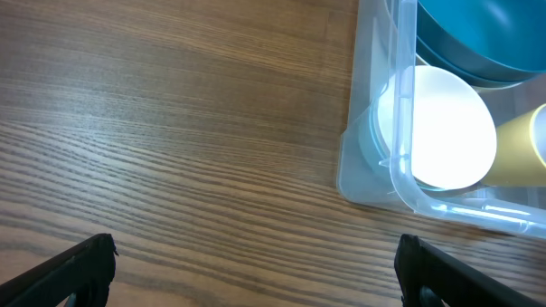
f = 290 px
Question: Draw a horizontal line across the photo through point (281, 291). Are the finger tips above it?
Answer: Yes.

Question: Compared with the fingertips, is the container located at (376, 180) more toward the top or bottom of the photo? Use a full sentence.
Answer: The container located at (376, 180) is closer to the top edge than the fingertips.

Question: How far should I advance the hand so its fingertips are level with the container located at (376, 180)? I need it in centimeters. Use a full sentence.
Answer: The gripper's remaining advance to be level with the container located at (376, 180) is 15 cm.

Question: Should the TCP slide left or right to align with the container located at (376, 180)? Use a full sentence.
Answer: Measured against the claw, the container located at (376, 180) lies right.

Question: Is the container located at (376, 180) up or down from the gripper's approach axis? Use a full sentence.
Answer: To aim directly at the container located at (376, 180), the end effector must shift, in its own frame, down.

